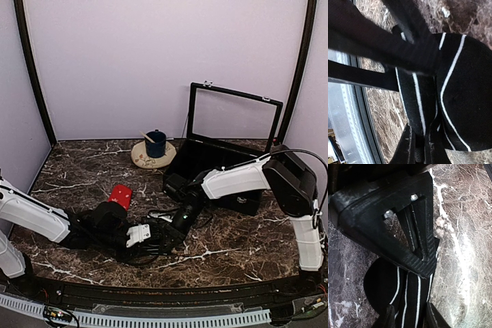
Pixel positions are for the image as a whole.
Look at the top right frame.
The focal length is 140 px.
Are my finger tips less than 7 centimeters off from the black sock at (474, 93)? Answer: Yes.
